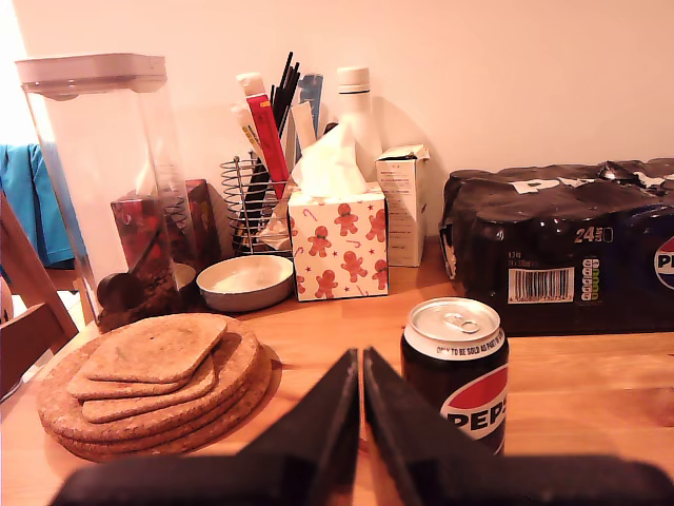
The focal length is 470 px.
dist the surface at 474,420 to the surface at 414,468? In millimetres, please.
226 mm.
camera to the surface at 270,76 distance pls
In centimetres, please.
67.5 cm.
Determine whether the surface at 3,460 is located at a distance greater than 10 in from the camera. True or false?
True.
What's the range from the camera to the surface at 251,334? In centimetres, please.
45.4 cm.
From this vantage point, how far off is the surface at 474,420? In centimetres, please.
27.8 cm.
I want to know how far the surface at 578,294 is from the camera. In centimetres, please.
45.7 cm.
